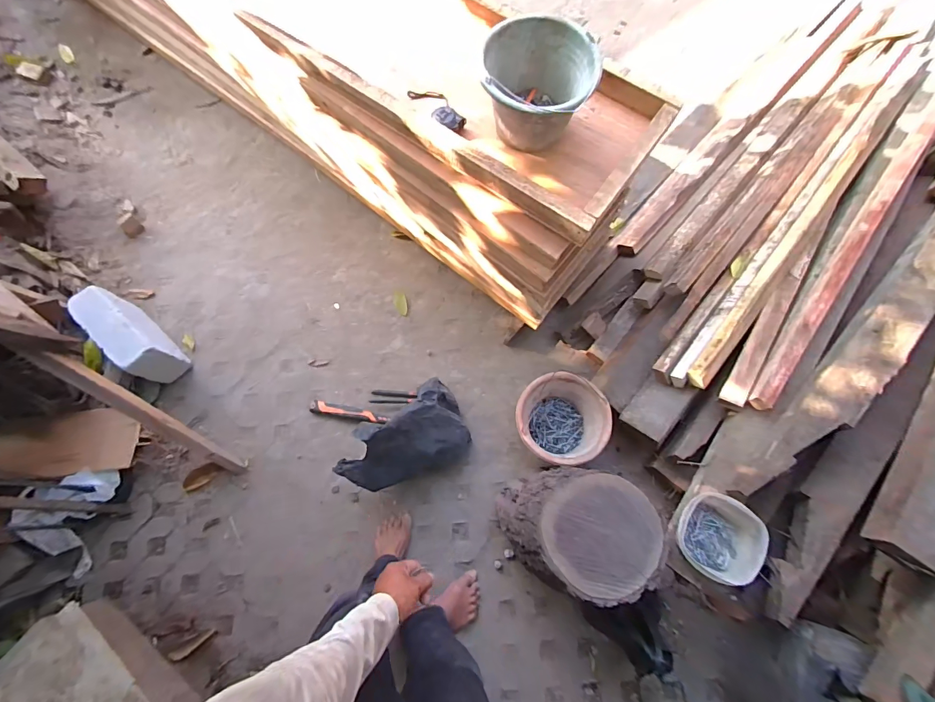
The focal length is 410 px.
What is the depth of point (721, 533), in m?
0.879
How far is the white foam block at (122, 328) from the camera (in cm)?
120.9
